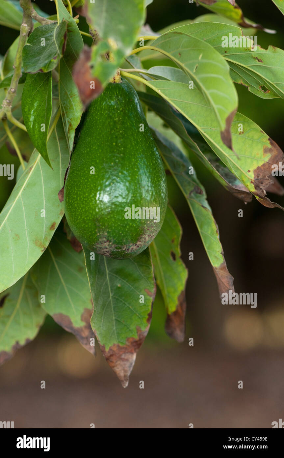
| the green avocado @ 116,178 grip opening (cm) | 7 |
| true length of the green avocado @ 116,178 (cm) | 12 |
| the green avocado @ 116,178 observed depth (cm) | 42 |
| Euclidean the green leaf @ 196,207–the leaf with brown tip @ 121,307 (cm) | 10 |
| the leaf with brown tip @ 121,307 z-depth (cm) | 48 |
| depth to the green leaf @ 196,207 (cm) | 49 |
